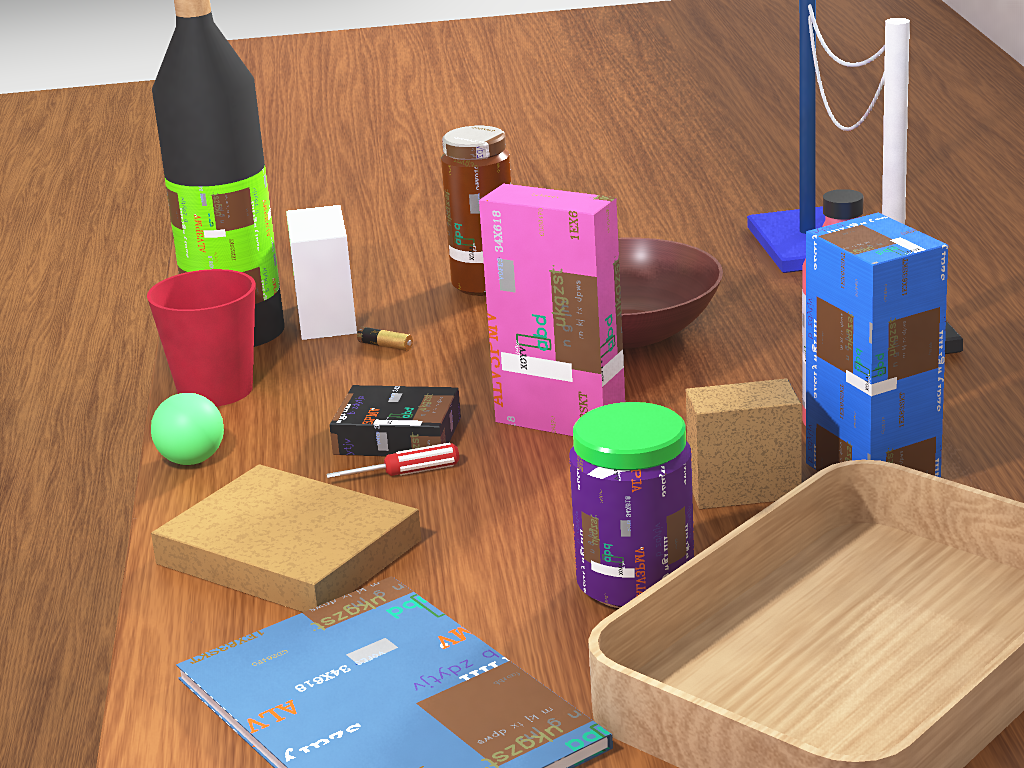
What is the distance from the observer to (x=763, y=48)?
252.2 centimetres

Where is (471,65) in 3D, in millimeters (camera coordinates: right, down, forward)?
(-52, -408, 2537)

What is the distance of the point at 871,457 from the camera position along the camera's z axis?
1420 millimetres

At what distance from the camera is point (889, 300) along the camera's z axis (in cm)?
137.4

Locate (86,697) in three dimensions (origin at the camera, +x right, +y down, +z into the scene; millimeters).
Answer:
(-629, 464, 2929)

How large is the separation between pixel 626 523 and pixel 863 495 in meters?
0.203

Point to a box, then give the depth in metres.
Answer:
[875,344], 1.383 metres

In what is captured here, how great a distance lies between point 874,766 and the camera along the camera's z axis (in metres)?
1.082

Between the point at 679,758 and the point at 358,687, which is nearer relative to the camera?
the point at 679,758

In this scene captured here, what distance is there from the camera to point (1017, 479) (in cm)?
145.9

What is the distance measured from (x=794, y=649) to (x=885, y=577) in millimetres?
109

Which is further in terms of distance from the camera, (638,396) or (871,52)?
(871,52)

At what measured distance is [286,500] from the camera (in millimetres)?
1445

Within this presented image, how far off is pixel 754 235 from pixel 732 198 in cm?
11.5

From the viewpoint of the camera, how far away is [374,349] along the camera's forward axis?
68.77 inches

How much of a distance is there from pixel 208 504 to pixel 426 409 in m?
0.206

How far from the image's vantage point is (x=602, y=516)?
1300 mm

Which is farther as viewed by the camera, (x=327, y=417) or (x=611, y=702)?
(x=327, y=417)
